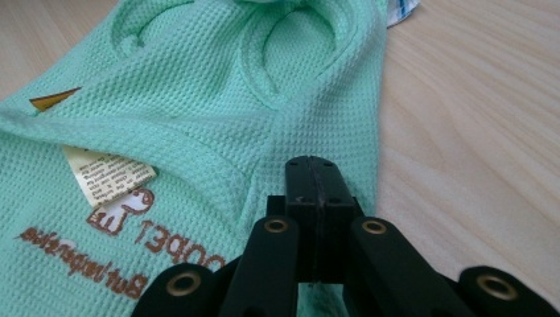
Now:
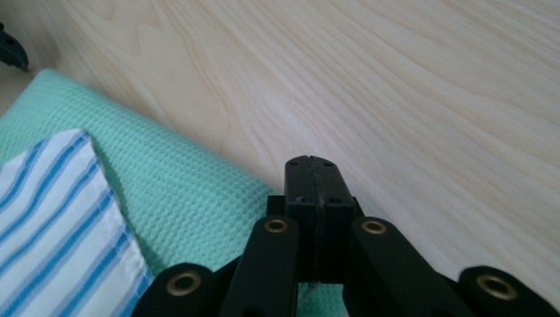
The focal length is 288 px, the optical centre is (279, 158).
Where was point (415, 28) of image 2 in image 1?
out of view
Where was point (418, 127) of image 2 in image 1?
out of view
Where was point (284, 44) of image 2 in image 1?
out of view
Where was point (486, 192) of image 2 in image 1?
[516, 40]
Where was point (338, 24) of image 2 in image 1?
out of view
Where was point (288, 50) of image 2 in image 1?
out of view
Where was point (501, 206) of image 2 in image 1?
[530, 49]
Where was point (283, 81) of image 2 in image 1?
out of view
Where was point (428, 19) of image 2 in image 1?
out of view
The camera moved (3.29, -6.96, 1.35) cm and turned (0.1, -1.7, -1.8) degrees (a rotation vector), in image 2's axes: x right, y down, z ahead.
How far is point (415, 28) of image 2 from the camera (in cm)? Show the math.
In image 1: out of view, so can't triangulate
Depth ≈ 16.6 cm
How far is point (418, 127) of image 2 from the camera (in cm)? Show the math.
In image 1: out of view, so can't triangulate
Depth ≈ 14.0 cm
